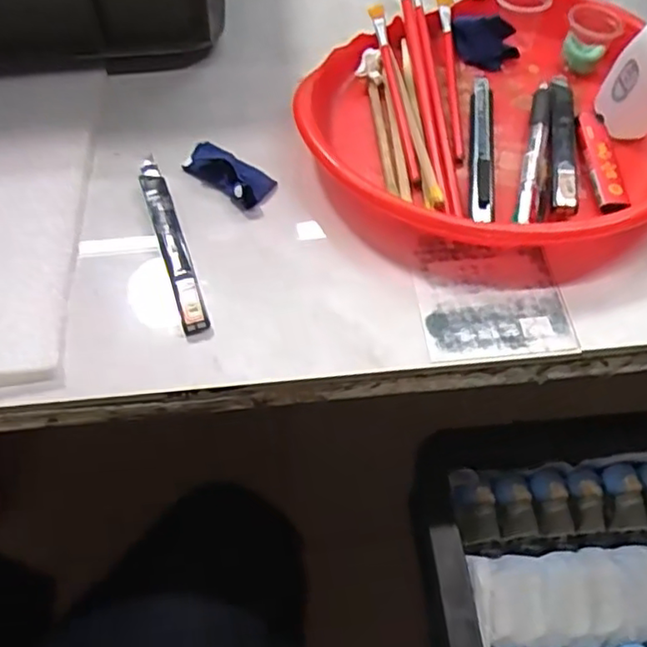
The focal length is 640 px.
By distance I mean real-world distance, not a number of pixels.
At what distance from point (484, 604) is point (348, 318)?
0.224 meters

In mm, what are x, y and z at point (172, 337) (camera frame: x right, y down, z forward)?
(-82, 8, 348)

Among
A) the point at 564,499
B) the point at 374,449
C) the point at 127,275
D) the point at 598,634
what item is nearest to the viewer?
the point at 127,275

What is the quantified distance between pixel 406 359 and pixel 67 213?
0.229 metres

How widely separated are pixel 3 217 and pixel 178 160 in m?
0.114

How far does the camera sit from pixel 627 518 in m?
0.475

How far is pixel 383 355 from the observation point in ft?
1.119

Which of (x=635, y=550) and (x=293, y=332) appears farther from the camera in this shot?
(x=635, y=550)

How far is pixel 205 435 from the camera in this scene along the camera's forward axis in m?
0.941

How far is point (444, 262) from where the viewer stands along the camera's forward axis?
1.239ft

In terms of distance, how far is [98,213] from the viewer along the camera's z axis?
15.91 inches

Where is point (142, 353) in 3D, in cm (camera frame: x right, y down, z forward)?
(-9.8, 1.6, 34.5)

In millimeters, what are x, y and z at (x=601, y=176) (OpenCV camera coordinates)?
(170, -90, 393)

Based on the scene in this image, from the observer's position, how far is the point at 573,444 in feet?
1.585

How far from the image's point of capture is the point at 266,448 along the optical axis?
3.120 feet

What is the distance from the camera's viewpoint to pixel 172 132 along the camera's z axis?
447mm

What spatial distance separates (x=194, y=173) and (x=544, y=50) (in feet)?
0.906

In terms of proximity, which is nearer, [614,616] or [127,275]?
[127,275]

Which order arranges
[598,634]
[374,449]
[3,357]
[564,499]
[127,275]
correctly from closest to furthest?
[3,357]
[127,275]
[598,634]
[564,499]
[374,449]

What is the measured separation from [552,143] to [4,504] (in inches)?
33.90

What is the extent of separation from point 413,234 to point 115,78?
0.885ft

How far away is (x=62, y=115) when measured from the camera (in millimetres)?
456

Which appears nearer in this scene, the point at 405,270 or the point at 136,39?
the point at 405,270
